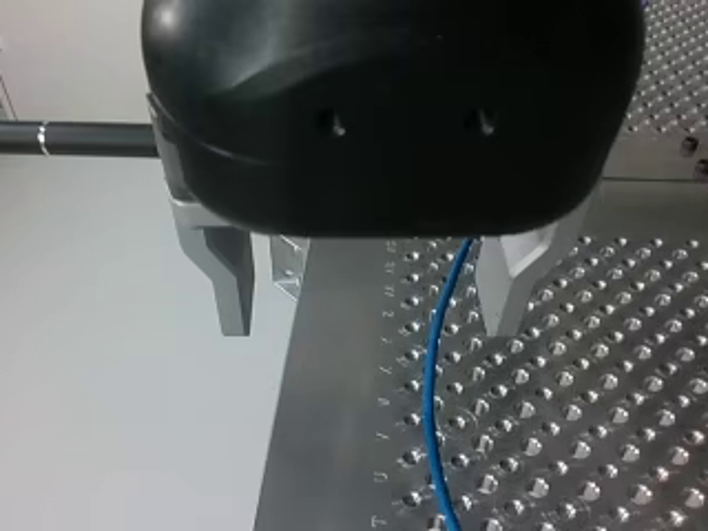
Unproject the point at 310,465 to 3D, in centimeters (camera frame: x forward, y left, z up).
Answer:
(28.4, 1.8, -8.6)

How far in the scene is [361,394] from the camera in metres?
0.31

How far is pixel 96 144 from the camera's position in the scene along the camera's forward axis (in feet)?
1.90

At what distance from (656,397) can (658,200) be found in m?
0.17

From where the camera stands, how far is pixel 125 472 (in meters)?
1.04

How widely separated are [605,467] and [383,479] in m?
0.09

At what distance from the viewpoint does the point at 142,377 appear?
120.4 cm

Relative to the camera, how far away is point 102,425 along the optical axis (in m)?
1.12

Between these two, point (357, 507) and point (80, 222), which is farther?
point (80, 222)

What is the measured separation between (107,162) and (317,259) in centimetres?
157.0

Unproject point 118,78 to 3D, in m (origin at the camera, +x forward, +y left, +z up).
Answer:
(1.711, 0.602, 0.478)

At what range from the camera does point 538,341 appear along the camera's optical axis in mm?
340

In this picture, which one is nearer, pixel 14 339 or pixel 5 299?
pixel 14 339

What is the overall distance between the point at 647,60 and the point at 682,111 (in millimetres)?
97

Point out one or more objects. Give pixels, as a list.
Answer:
- blue cable (430, 397)

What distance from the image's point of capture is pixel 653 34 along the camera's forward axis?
0.65m

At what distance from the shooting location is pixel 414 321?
0.35m

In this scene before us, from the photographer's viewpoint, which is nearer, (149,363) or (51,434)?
(51,434)
